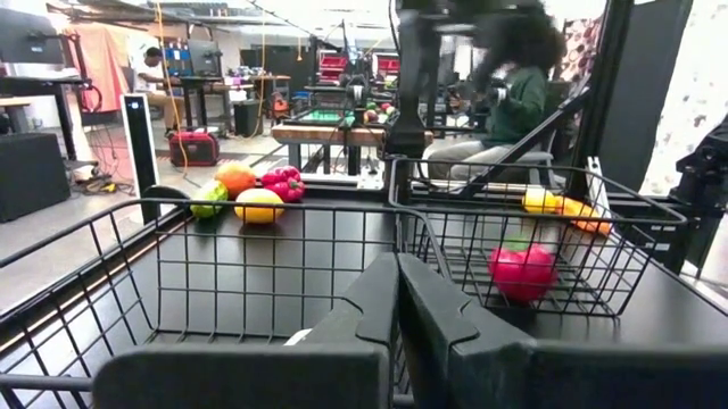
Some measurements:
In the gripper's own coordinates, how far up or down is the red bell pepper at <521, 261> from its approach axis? 14.2 cm down
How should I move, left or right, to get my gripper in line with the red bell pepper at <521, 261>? Right
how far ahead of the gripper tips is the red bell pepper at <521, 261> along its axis Approximately 27.0 cm
